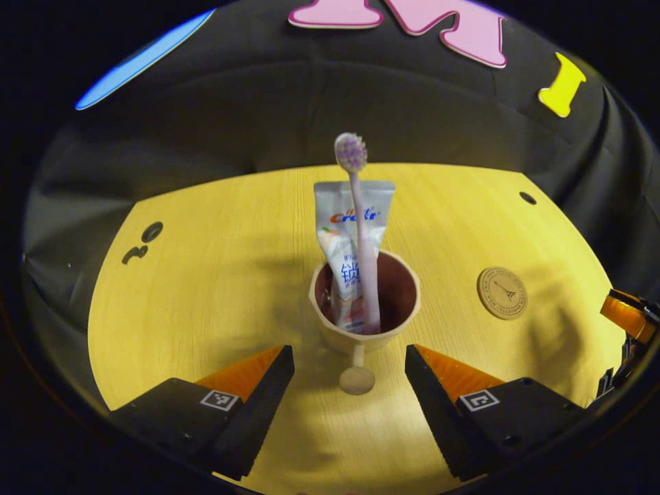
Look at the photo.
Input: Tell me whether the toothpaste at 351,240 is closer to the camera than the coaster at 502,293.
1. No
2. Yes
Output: 2
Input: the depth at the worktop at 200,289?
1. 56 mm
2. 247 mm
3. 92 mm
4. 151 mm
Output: 2
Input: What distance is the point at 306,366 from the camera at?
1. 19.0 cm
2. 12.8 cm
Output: 1
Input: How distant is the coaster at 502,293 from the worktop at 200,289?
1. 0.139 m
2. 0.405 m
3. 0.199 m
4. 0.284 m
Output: 2
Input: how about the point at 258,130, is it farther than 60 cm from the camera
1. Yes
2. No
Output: 2
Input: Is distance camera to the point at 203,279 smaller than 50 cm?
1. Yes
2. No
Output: 1
